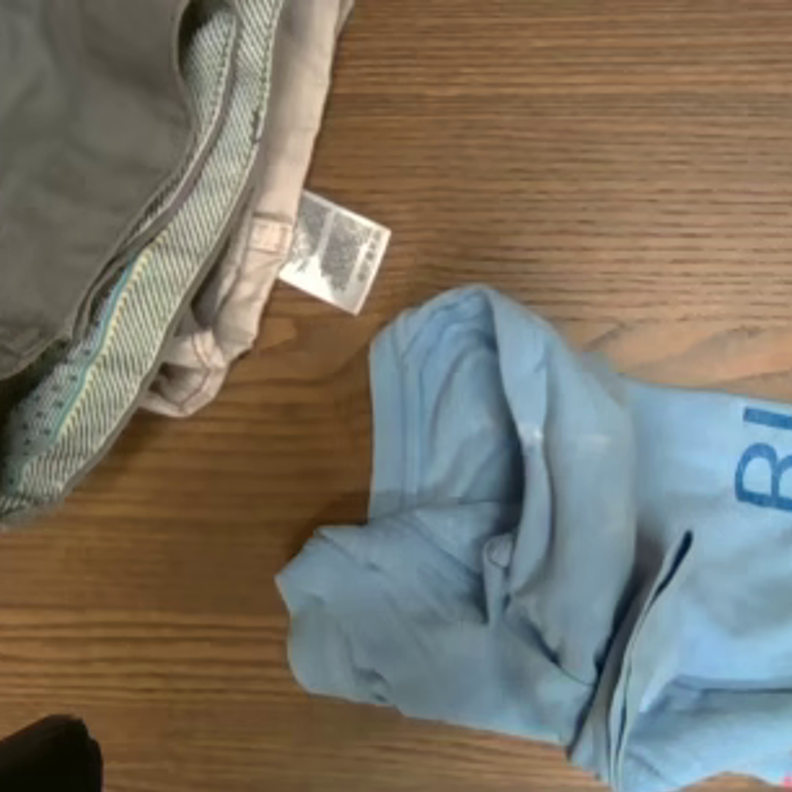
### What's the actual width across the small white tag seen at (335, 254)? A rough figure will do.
4 centimetres

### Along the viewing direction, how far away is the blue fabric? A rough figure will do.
29 centimetres

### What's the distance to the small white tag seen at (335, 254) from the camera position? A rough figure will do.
33 centimetres

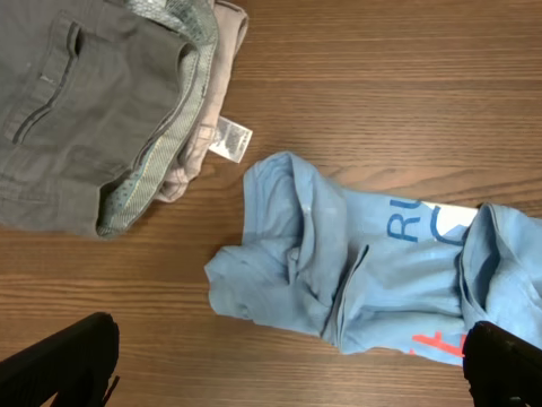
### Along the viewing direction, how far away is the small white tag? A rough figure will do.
38 centimetres

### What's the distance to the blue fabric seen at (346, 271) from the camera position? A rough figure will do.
33 centimetres

